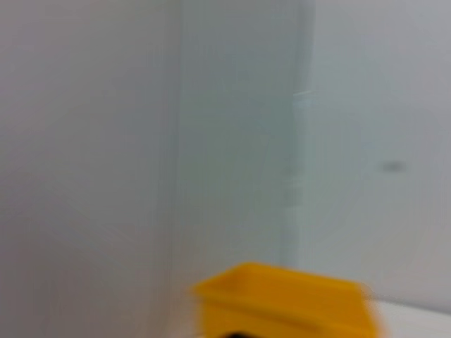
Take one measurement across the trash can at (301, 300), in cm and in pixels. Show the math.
Real size ≈ 22.8 cm
Edge pixels: (196, 300), (369, 300)
Size in the image = 369 - 196 = 173 px
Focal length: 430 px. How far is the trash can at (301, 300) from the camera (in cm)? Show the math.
Distance = focal length × real size / size in the image = 430 × 22.8 / 173 = 56.7 cm
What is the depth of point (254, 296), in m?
0.649
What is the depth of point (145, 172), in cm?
56.2
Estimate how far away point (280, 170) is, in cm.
87.5
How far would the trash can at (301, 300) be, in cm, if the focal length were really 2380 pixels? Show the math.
Distance = focal length × real size / size in the image = 2380 × 22.8 / 173 = 313.7 cm
